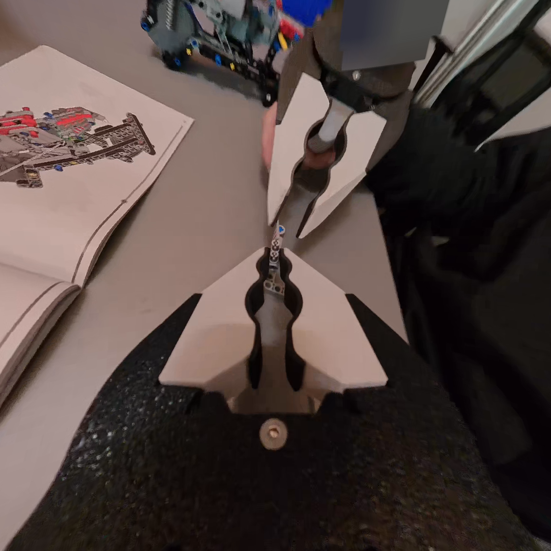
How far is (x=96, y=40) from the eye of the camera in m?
0.225

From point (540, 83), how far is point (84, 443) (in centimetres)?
87.6

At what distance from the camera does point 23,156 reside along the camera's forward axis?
0.146 metres

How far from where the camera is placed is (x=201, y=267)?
0.553 feet

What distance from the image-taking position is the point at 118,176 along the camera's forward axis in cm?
16.9

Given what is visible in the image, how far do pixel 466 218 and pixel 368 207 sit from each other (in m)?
0.156

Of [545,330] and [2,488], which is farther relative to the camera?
[545,330]

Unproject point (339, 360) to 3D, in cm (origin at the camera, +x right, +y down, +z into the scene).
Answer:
(2.0, 2.6, 7.0)

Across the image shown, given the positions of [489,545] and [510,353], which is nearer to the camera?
[489,545]

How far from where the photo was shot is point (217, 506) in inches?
1.59

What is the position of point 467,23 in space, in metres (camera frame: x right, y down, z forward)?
(2.179, -2.860, 2.626)

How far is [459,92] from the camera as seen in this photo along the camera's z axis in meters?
1.087

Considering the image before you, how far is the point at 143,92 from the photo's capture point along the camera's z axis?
8.67 inches

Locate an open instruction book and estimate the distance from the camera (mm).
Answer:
(74, 184), 149 mm

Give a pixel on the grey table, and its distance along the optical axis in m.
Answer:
(193, 226), 0.181 m

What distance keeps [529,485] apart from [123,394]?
0.342 metres

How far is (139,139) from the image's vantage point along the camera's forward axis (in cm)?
19.5

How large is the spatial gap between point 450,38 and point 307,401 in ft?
14.310

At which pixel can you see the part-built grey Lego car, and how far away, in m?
[220, 44], 0.260 m

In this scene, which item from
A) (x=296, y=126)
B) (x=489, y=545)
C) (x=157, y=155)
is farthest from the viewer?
(x=157, y=155)
